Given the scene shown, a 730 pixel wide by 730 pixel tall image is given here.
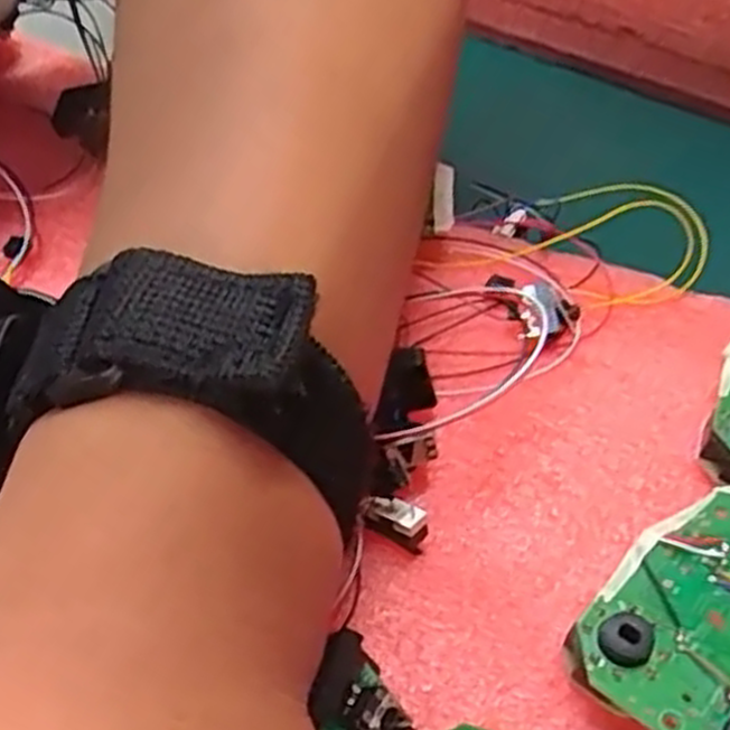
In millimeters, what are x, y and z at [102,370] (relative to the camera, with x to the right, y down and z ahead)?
(-38, 1, 123)

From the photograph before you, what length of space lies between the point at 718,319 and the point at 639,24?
0.172m

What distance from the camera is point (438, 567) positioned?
0.182 m

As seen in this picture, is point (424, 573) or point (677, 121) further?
point (677, 121)

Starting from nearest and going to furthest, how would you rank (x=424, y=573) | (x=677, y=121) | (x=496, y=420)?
(x=424, y=573) → (x=496, y=420) → (x=677, y=121)

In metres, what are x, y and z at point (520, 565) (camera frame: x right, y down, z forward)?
(0.031, 0.042, 0.181)

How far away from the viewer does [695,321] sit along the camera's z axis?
23.1cm

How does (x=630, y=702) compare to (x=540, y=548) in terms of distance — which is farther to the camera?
(x=540, y=548)

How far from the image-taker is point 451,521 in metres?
0.188

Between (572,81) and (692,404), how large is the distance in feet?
0.755

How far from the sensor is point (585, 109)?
1.340ft

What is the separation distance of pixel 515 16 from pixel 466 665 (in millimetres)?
304

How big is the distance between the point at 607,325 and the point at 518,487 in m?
0.053

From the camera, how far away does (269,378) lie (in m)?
0.120

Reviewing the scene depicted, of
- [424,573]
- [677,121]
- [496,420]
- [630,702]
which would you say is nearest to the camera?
[630,702]

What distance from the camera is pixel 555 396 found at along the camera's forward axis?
0.210m

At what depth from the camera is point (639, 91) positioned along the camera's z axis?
0.381 m

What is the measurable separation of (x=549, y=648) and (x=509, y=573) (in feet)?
0.058

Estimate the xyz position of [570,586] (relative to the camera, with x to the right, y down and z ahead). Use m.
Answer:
(0.041, 0.045, 0.178)

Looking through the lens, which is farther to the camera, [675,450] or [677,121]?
[677,121]

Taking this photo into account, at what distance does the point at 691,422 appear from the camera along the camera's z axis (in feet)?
0.671

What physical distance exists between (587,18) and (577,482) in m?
0.239

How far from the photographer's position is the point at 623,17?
0.360 metres
